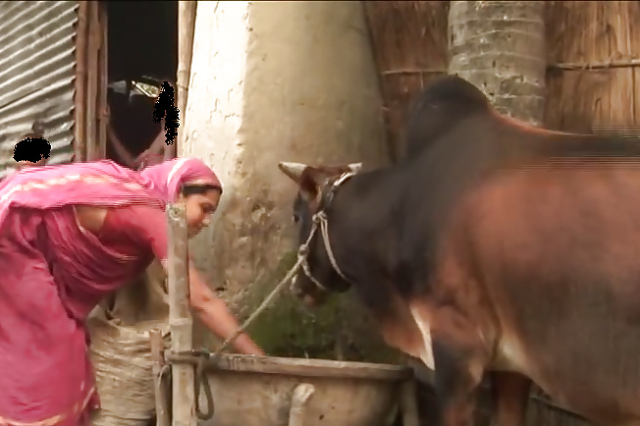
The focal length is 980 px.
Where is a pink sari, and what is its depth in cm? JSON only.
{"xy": [43, 297], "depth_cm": 358.9}
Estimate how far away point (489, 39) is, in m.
4.057
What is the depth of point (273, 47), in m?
3.710
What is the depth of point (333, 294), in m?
3.908
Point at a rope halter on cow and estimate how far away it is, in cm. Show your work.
Pixel: (297, 266)
Edge pixels: (195, 399), (358, 168)
Apparent span = sqrt((358 - 195)**2 + (399 - 168)**2) = 283 px
Actual span ~ 110.8 cm
Depth = focal length * actual span / apparent span = 980 * 110.8 / 283 = 383.7 cm
